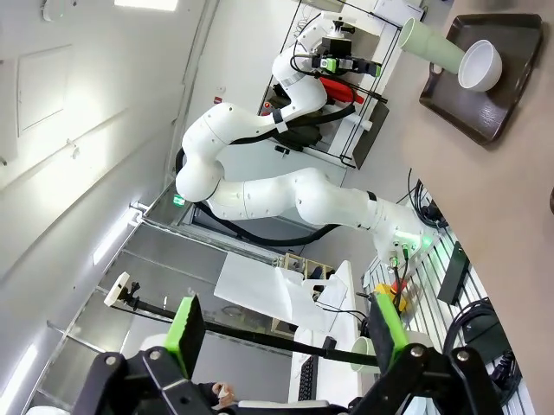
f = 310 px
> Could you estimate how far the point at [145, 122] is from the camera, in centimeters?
311 cm
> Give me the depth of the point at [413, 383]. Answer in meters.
0.08 m
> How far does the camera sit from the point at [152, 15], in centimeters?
227 cm
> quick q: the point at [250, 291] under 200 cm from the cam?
Yes
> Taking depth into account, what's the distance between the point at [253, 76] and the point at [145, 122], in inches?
67 in
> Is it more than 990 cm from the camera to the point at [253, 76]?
No
